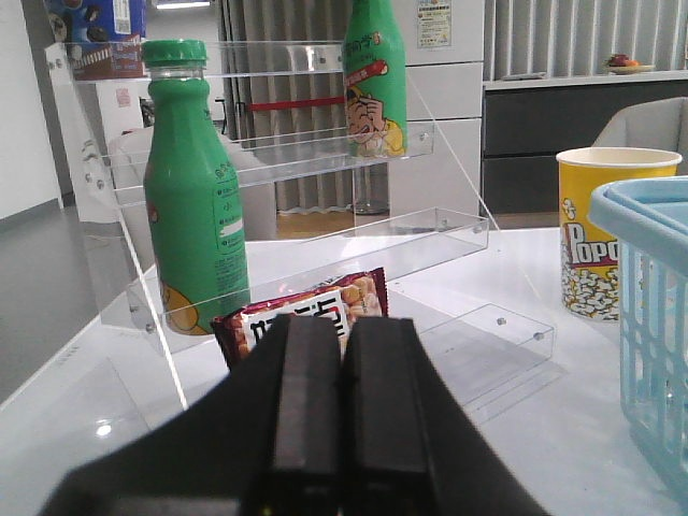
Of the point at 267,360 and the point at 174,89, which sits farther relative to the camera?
the point at 174,89

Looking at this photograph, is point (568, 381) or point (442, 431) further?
point (568, 381)

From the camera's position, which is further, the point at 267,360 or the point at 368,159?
the point at 368,159

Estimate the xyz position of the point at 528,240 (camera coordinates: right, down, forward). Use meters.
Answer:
(0.305, 0.010, 0.878)

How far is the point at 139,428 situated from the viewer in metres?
0.454

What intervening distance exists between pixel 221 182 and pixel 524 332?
0.379 metres

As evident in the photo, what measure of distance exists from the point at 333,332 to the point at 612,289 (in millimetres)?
547

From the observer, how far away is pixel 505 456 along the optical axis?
0.396 meters

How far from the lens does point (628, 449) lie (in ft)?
1.289

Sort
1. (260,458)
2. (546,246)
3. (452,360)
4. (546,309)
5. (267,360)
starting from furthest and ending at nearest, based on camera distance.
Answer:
(546,246) → (546,309) → (452,360) → (267,360) → (260,458)

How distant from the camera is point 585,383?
0.478 meters

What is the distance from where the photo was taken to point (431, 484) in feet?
0.221

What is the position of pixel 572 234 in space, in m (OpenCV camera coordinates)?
(0.249, 0.001, 0.579)

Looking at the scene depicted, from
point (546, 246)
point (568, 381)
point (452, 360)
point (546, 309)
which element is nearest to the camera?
point (568, 381)

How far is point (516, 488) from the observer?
0.226 ft

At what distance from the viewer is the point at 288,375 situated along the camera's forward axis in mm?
91

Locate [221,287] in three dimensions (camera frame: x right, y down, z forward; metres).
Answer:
(-0.089, 0.039, 0.382)

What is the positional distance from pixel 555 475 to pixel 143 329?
314mm

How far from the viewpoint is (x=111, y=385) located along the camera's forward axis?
0.525 metres

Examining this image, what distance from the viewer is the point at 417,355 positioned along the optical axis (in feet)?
0.325

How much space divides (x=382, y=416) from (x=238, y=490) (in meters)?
0.026

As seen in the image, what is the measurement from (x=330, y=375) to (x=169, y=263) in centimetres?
30.5

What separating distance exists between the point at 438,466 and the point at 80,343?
25.15 inches
